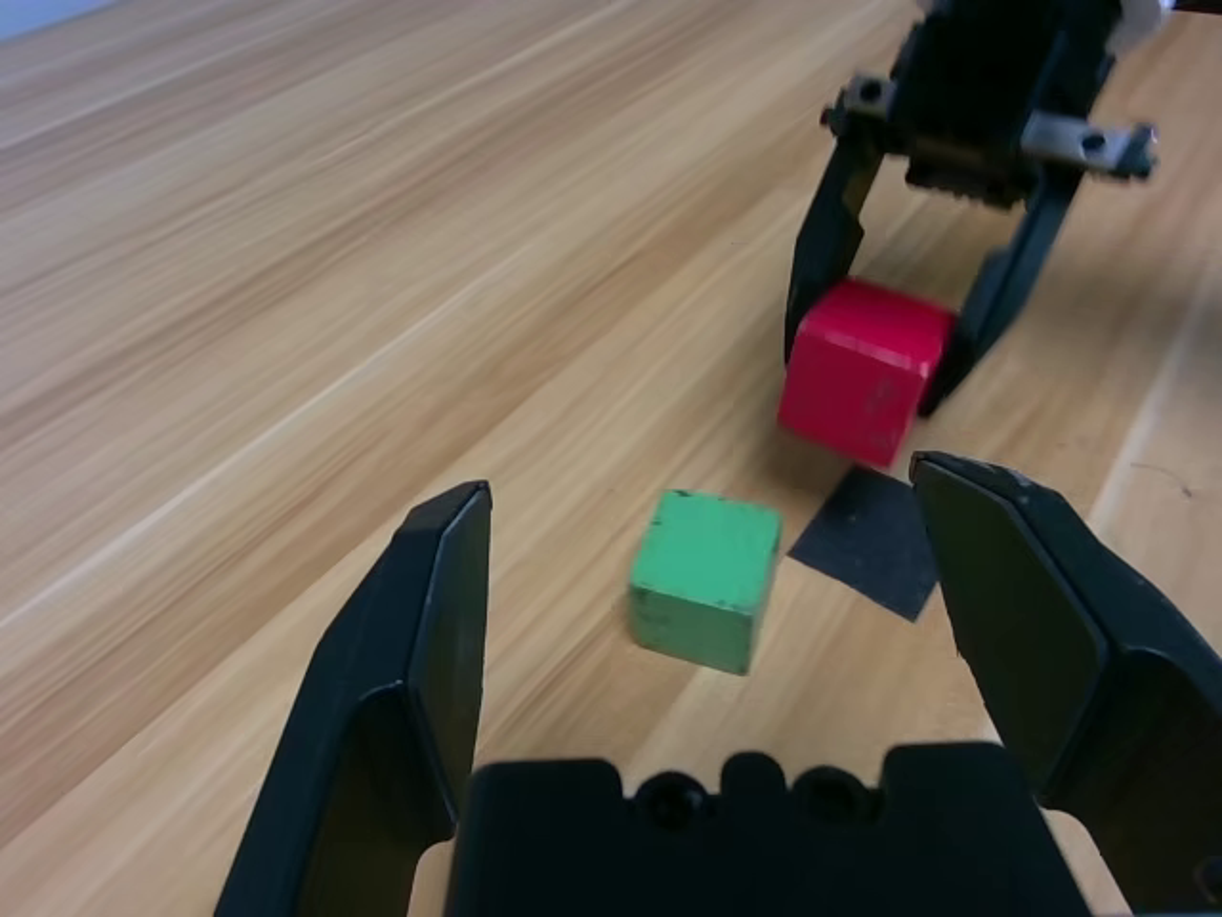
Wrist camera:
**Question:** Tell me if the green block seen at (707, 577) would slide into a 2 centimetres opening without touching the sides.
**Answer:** no

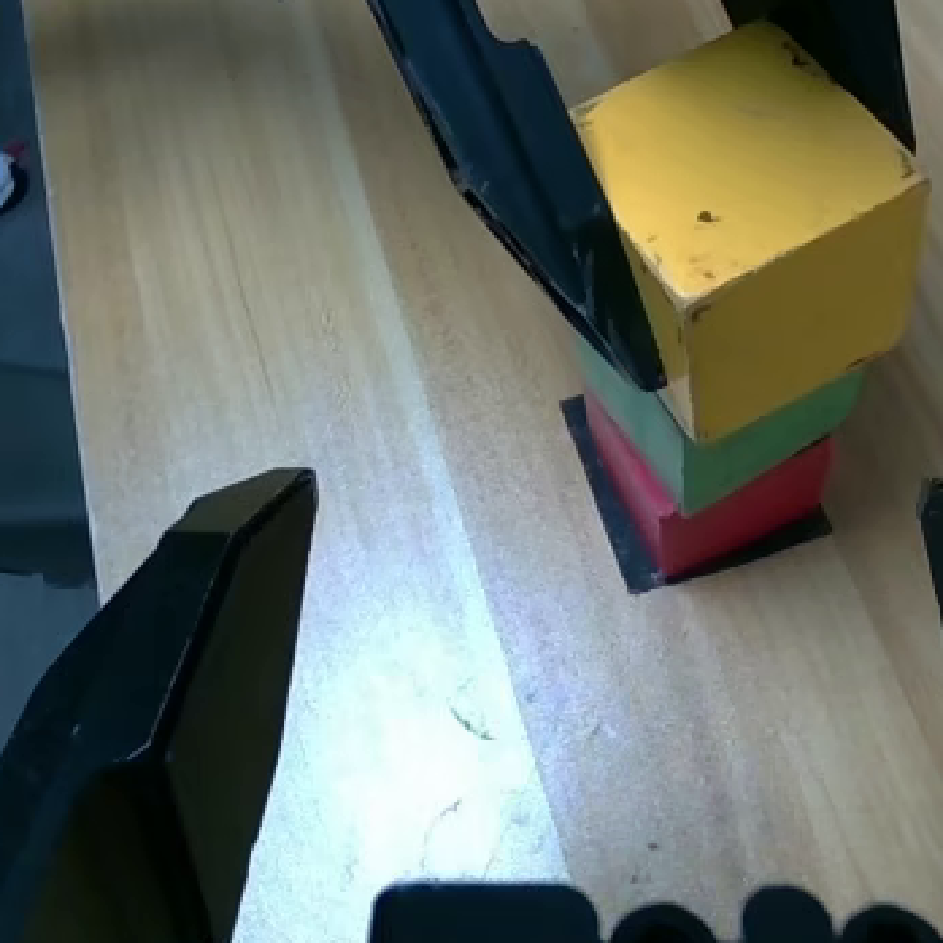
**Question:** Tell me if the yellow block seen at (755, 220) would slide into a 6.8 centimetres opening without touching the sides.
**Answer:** yes

